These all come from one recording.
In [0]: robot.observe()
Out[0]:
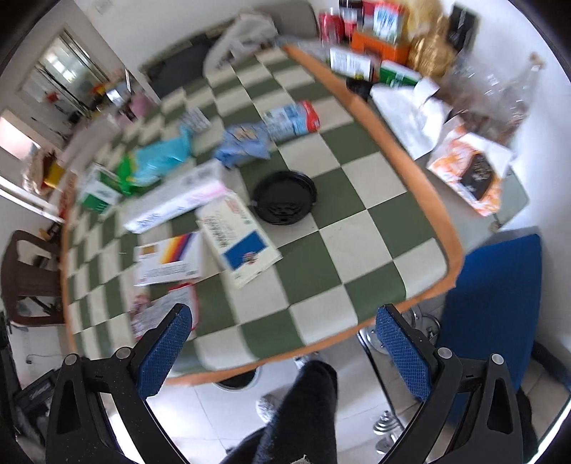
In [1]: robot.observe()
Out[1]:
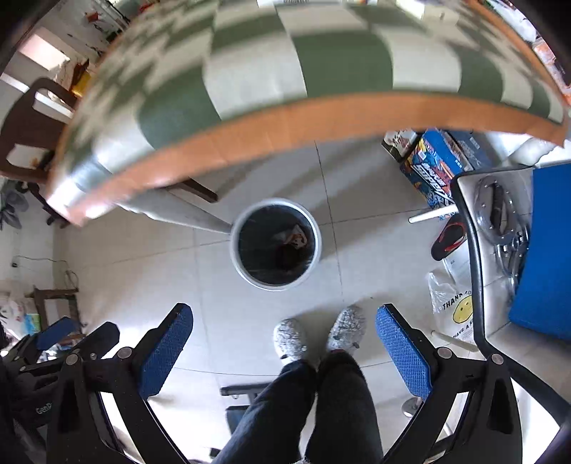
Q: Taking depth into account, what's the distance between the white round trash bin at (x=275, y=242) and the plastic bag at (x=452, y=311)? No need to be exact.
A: 744 millimetres
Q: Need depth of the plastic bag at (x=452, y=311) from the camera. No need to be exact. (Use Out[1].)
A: 619 millimetres
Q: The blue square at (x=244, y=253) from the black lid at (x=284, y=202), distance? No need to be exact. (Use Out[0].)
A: 93 millimetres
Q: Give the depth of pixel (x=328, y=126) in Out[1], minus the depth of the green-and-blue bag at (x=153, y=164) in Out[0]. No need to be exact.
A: -194 millimetres
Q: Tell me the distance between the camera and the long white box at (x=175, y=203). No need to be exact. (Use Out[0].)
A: 325 millimetres
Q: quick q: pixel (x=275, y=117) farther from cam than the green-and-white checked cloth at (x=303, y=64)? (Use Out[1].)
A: yes
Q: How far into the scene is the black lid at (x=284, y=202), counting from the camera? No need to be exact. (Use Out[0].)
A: 316 millimetres
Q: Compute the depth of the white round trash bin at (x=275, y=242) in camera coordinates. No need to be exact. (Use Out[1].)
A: 823 millimetres
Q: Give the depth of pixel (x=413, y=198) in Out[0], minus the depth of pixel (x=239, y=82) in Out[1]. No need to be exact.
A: 150 millimetres
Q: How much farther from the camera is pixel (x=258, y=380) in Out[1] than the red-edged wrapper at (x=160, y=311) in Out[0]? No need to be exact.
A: 533 millimetres
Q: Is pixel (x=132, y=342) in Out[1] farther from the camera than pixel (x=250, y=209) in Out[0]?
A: yes
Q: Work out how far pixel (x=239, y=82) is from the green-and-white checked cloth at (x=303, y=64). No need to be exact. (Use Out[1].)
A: 51 millimetres
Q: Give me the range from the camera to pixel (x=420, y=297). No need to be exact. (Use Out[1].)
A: 741 millimetres
